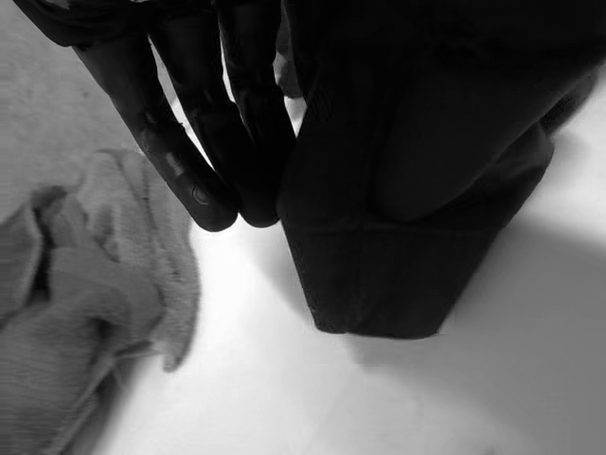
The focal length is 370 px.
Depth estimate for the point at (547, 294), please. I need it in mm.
Its depth is about 135 mm.
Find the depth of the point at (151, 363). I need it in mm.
244 mm from the camera.
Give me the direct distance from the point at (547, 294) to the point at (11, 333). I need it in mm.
Roughly 289 mm.
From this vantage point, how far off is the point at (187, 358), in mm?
230 mm.
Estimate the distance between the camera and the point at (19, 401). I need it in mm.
Close to 208 mm.
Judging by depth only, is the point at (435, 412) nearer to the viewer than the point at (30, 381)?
Yes
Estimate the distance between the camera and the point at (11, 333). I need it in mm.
Close to 228 mm.
